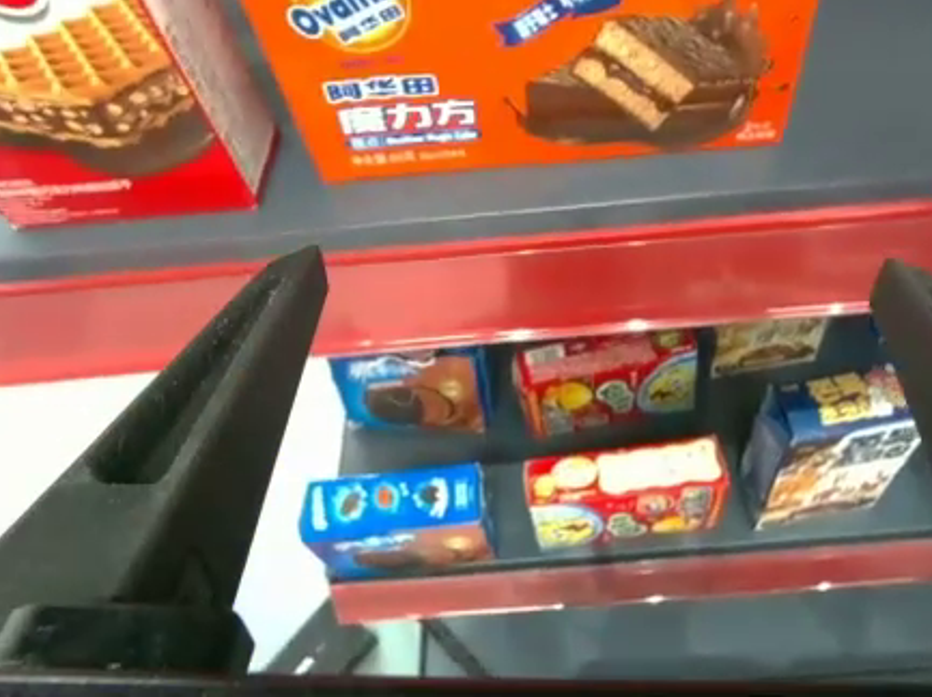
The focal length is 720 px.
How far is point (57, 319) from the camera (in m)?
0.262
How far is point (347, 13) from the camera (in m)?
0.213
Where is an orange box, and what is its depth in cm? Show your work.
Pixel: (483, 44)
Edge pixels: (265, 52), (801, 52)
Apparent span = 801 - 265 = 536 px
Physical span ≈ 17.1 cm
Depth = focal length * physical span / apparent span = 720 * 17.1 / 536 = 23.0 cm
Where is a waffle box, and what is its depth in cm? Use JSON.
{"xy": [48, 50], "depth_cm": 20.5}
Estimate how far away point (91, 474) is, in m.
0.080
